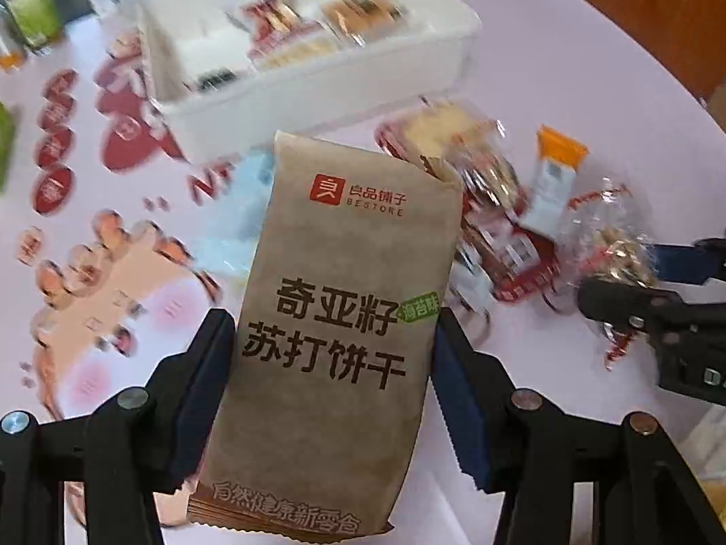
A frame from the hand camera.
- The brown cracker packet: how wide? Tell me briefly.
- About 54 millimeters, judging by the image.
